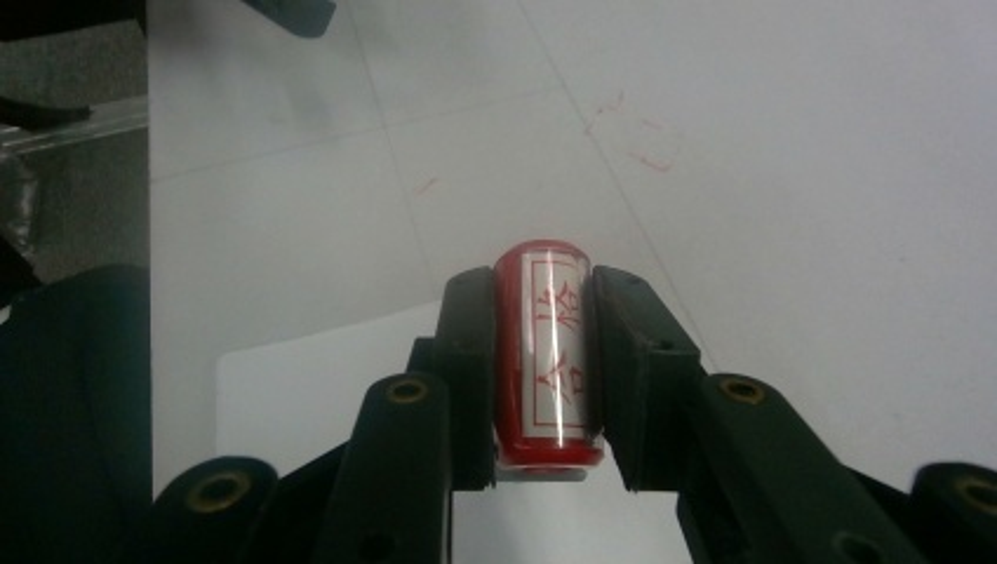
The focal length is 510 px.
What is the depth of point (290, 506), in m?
0.062
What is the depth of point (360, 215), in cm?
21.8
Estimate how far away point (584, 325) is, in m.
0.096
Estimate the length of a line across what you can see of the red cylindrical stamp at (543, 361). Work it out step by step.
Physical span ≈ 4.4 cm
Endpoints: (536, 240), (551, 470)
Span in pixels = √((551 − 536)² + (470 − 240)²) = 230 px
